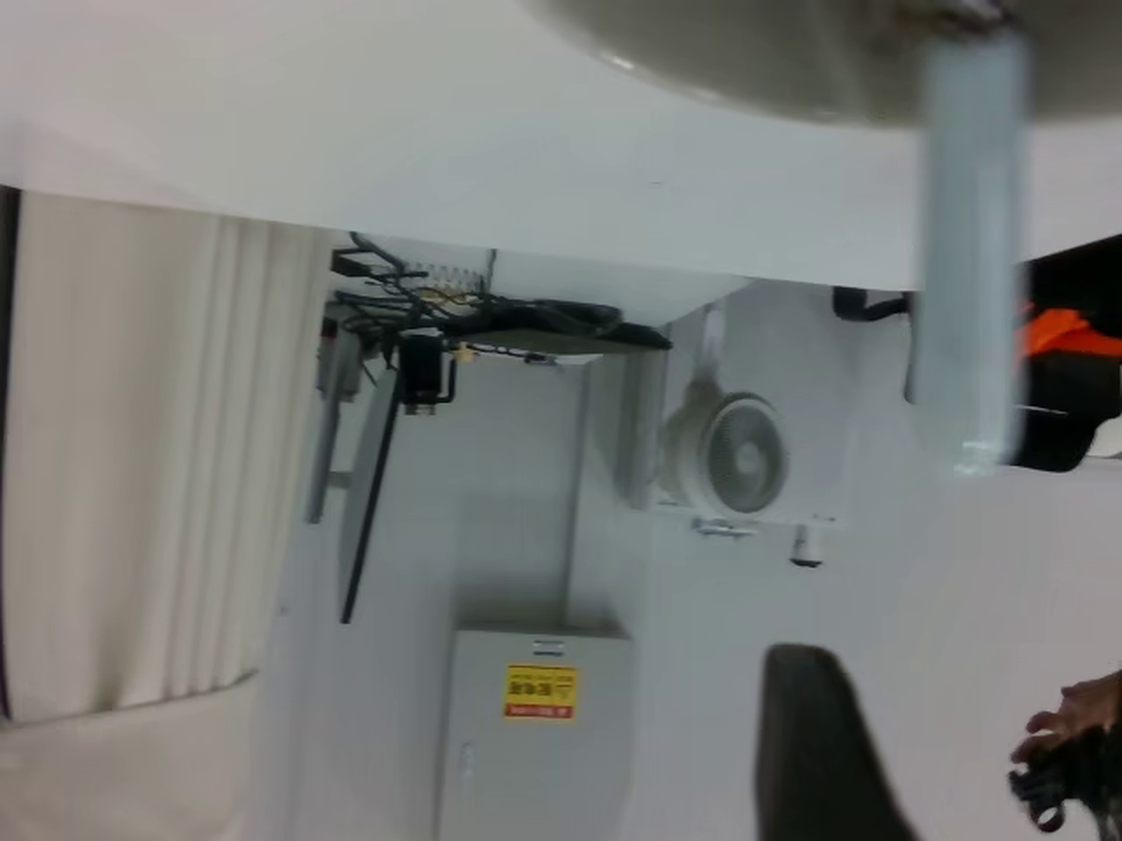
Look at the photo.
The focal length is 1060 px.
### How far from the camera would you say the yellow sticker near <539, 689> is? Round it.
8 ft

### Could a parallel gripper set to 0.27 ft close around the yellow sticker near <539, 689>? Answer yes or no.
no

